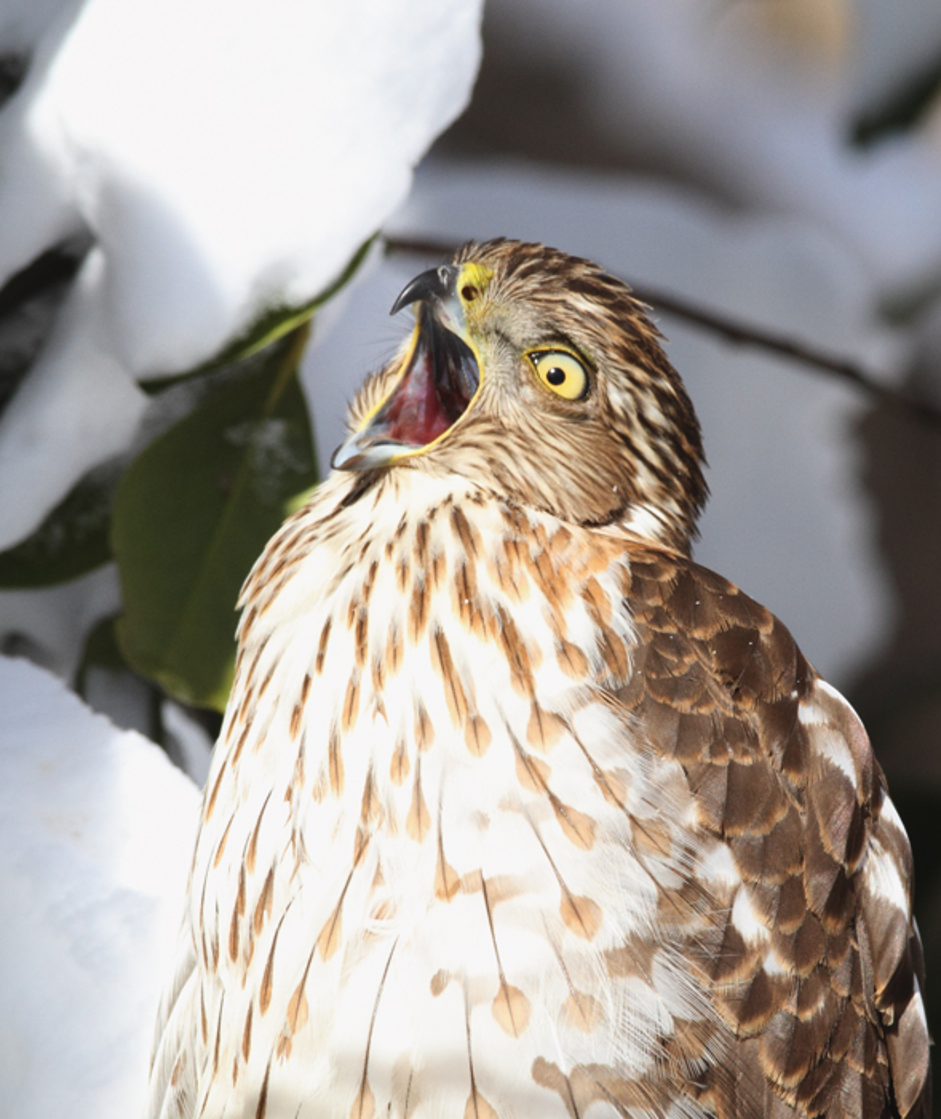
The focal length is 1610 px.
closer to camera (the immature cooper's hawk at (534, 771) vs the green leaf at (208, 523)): The immature cooper's hawk.
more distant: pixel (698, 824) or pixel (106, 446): Pixel (106, 446).
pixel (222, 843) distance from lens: 29.7 centimeters.
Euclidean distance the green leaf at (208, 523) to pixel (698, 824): 13.9 centimeters.
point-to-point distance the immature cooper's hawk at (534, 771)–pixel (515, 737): 0.7 centimeters.
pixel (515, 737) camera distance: 27.6 centimeters.
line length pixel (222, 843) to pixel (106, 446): 10.4 centimeters.
